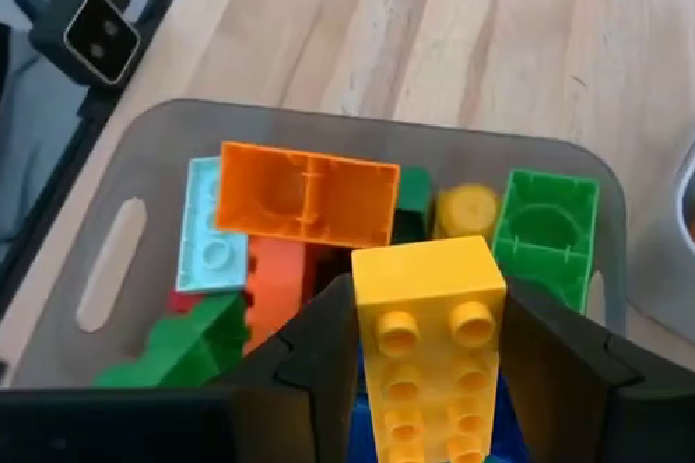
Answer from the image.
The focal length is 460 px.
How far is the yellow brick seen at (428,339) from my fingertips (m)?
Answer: 0.014m.
